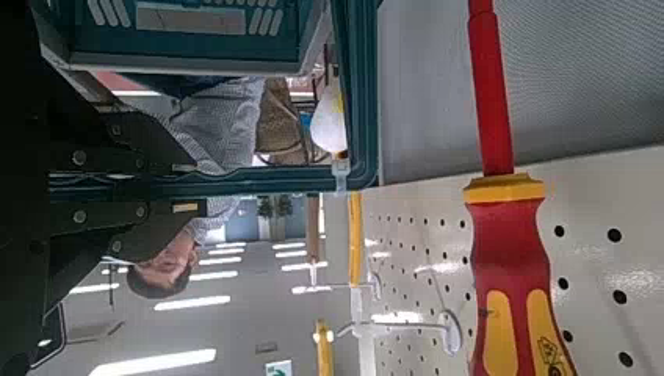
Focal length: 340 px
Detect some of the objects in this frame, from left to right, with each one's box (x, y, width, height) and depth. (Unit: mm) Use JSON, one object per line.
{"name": "white pegboard", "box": [363, 147, 301, 229], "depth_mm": 167}
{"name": "red yellow screwdriver", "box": [464, 0, 112, 376], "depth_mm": 101}

